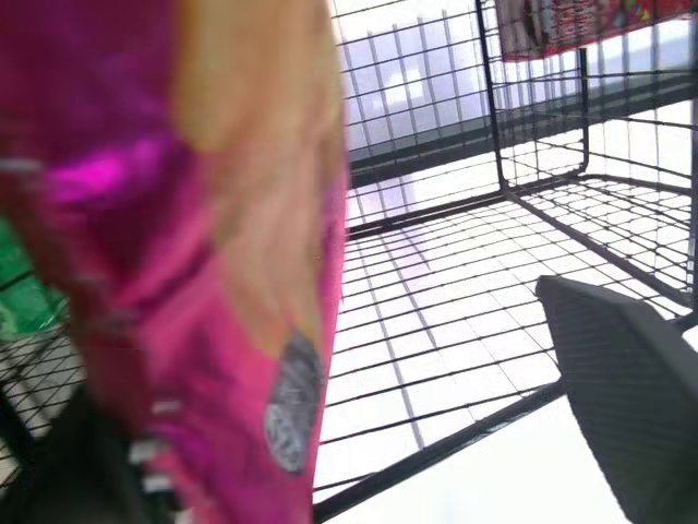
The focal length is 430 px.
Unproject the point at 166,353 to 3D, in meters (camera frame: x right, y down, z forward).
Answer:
(-0.029, 0.015, 0.068)

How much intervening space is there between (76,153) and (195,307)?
30 millimetres

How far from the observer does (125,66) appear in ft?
0.217

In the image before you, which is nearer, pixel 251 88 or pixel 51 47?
pixel 51 47

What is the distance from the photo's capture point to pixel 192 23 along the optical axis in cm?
7.2

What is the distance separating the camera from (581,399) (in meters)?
0.078

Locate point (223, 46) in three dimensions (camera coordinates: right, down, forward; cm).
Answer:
(-2.3, -3.9, 7.9)

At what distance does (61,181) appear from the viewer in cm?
6.4

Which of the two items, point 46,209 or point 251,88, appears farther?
point 251,88

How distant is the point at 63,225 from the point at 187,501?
1.85 inches

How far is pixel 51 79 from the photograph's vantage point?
62mm

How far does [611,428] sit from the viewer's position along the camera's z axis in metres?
0.070

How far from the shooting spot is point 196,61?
0.073m

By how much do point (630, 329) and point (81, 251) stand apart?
0.084 m

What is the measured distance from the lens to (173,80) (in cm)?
7.1

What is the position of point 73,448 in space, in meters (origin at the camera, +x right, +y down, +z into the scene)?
(-0.036, 0.024, 0.055)

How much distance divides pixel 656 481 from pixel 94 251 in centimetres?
8.9

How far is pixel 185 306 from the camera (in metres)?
0.073

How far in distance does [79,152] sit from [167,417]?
4.3 centimetres
